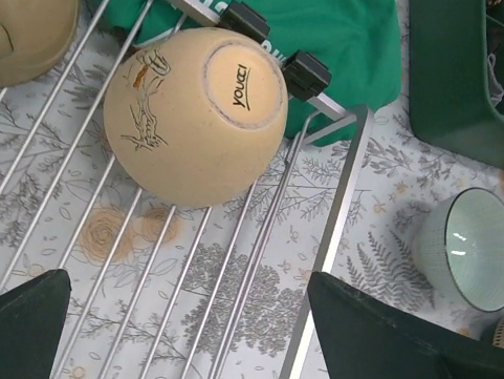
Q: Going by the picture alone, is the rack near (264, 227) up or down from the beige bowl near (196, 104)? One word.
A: Down.
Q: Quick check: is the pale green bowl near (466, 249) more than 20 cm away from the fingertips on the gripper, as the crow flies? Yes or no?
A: Yes.
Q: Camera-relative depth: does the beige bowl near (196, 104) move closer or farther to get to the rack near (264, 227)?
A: Farther.
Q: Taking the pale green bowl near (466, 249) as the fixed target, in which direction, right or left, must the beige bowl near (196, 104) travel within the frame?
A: Right.
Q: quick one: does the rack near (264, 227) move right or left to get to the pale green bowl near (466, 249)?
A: Right.
